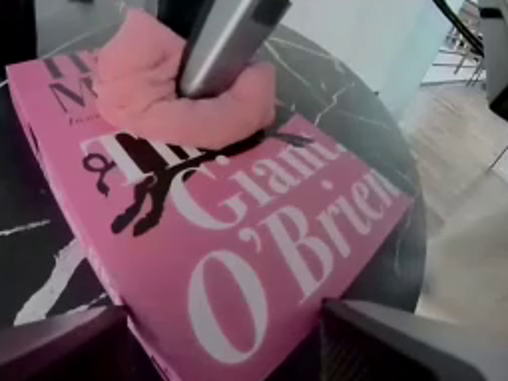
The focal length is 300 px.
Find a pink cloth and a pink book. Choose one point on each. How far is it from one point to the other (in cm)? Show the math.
Pink cloth: pixel (136, 68), depth: about 14.3 cm
Pink book: pixel (226, 250), depth: about 11.6 cm
Gap across the image: about 9.3 cm
Depth gap = 14.3 - 11.6 = 2.7 cm
Total distance = sqrt(gap across the image^2 + depth gap^2) = sqrt(9.3^2 + 2.7^2) = 9.7 cm
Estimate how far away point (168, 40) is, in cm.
14.7
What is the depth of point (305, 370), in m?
0.114
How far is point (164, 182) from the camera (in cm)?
13.6
